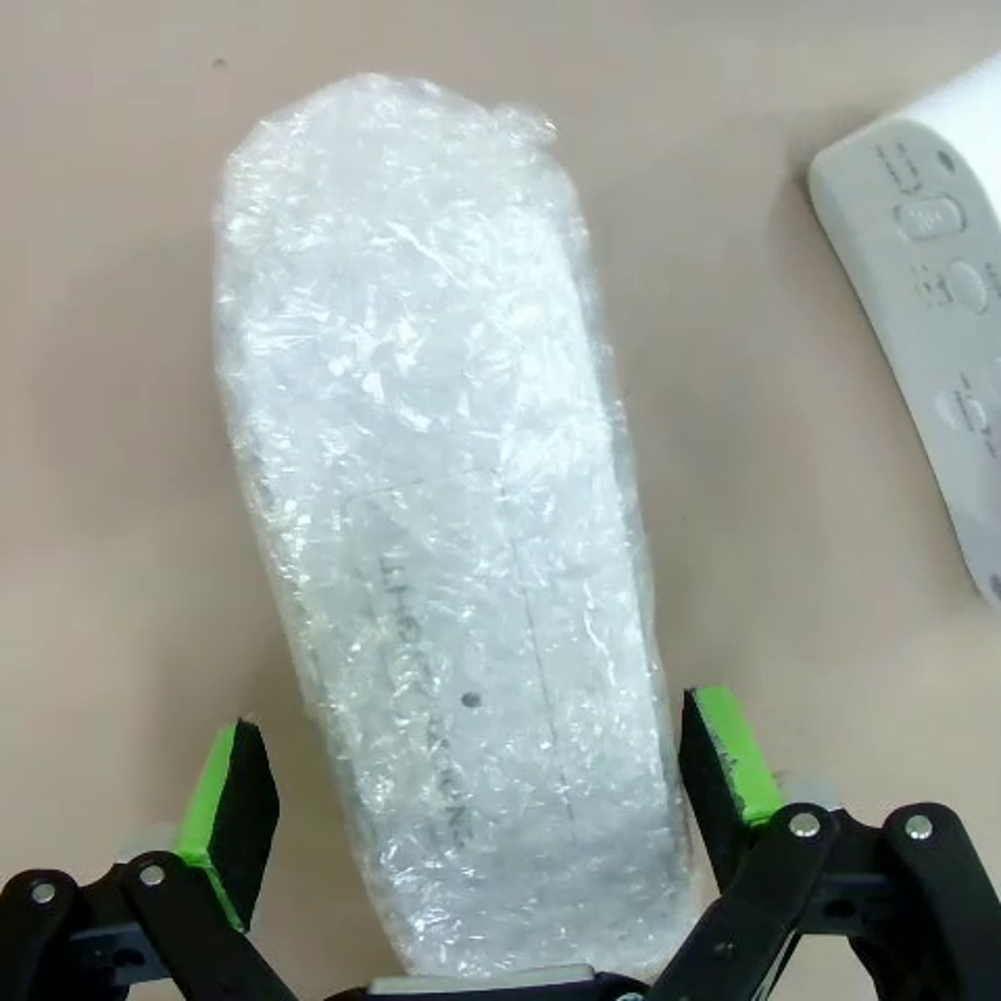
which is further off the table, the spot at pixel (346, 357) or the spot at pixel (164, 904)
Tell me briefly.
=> The one that's higher is the spot at pixel (164, 904).
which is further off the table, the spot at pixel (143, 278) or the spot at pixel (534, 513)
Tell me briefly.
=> The one that's higher is the spot at pixel (534, 513).
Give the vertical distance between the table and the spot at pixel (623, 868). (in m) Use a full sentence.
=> Measured up from the table, the spot at pixel (623, 868) is at 0.076 m.
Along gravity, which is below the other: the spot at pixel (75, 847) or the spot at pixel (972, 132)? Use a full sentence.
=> Of the spot at pixel (75, 847) and the spot at pixel (972, 132), the spot at pixel (75, 847) is lower.
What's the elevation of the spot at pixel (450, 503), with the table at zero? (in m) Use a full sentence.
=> Measured up from the table, the spot at pixel (450, 503) is at 0.079 m.
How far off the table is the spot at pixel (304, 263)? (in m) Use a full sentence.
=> Measured up from the table, the spot at pixel (304, 263) is at 0.079 m.
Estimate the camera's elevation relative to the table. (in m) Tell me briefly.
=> The camera is 0.175 m above the table.
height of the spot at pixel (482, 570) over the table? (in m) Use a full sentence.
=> Relative to the table, the height of the spot at pixel (482, 570) is 0.079 m.
